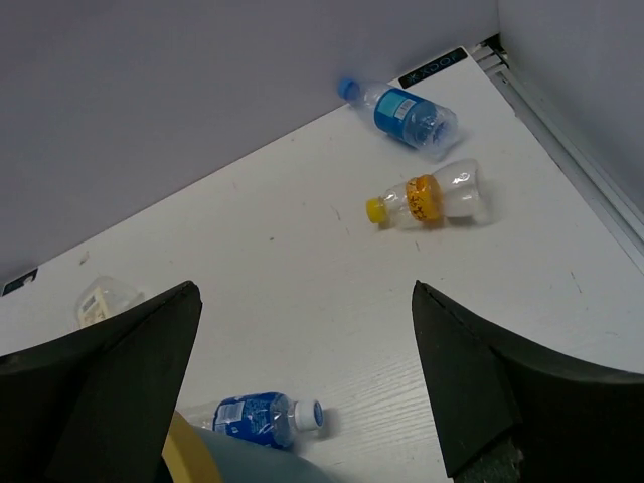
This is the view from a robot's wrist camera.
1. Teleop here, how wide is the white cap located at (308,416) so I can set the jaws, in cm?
Somewhere near 3.0 cm.
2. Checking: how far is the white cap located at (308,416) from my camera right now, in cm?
It's 41.1 cm away.
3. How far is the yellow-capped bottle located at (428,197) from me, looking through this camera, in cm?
It's 46.0 cm away.
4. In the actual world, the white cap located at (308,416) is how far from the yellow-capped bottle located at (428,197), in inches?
Somewhere around 10.9 in.
